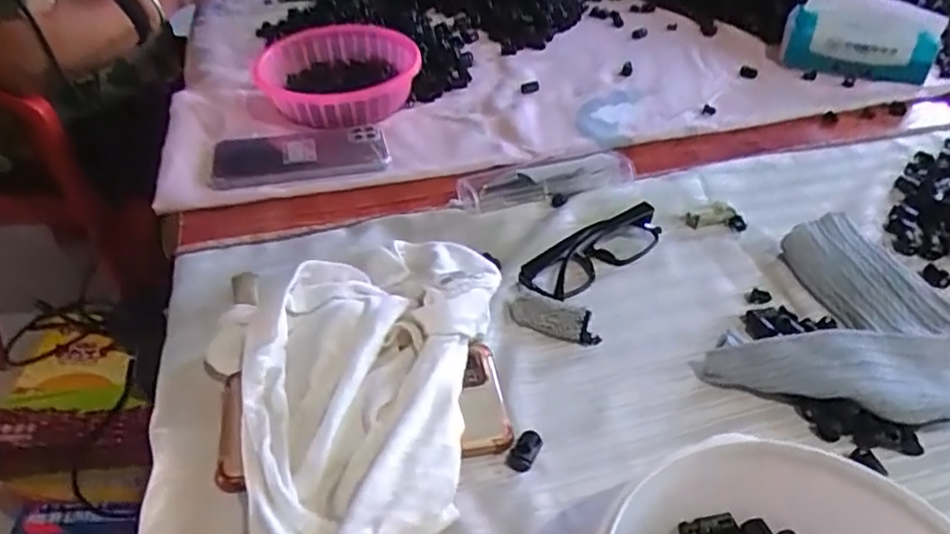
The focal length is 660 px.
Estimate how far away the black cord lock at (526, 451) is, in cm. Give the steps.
Opposite edges: (535, 431), (514, 470)
Physical size ≈ 2.6 cm
Size in the image = √((535 - 514)² + (470 - 431)²) = 44 px
Distance = focal length × physical size / size in the image = 660 × 2.6 / 44 = 39.0 cm
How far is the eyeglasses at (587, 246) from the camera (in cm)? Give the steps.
Opposite edges: (521, 285), (654, 208)
Physical size ≈ 11.8 cm
Size in the image = √((654 - 521)² + (285 - 208)²) = 154 px
Distance = focal length × physical size / size in the image = 660 × 11.8 / 154 = 50.6 cm
